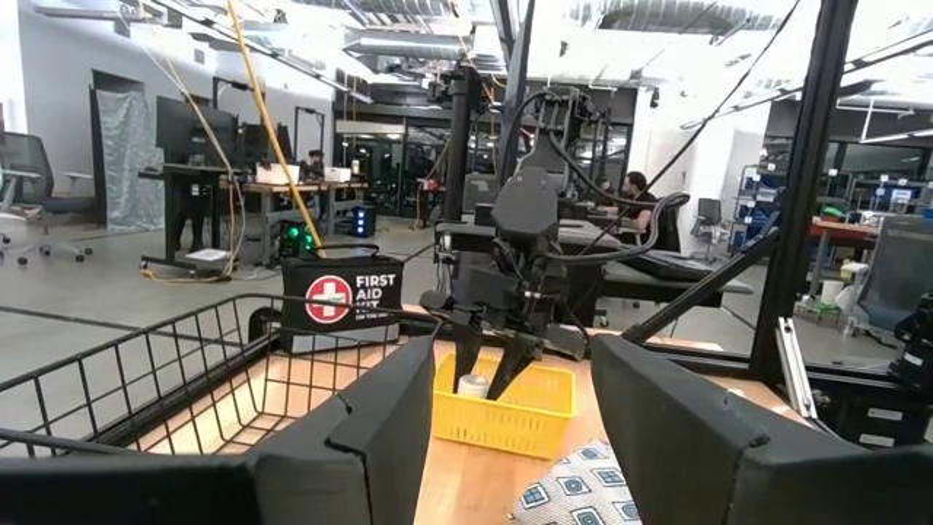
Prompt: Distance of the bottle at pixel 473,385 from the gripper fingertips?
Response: 39.4 cm

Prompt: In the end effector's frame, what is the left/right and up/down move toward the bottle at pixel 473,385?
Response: 0.9 cm left and 22.7 cm down

